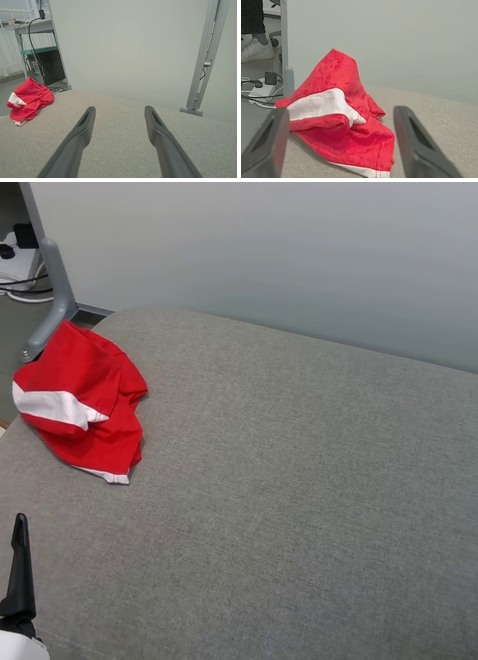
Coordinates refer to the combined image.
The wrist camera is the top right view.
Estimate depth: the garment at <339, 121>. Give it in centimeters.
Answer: Its depth is about 30.3 cm.
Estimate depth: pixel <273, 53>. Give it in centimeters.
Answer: Its depth is about 170.1 cm.
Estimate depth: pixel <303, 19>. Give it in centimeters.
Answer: Its depth is about 90.8 cm.
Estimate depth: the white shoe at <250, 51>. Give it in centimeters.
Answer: Its depth is about 162.9 cm.
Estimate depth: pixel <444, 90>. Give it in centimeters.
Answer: Its depth is about 84.0 cm.
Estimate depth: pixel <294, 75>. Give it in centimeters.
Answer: Its depth is about 101.1 cm.
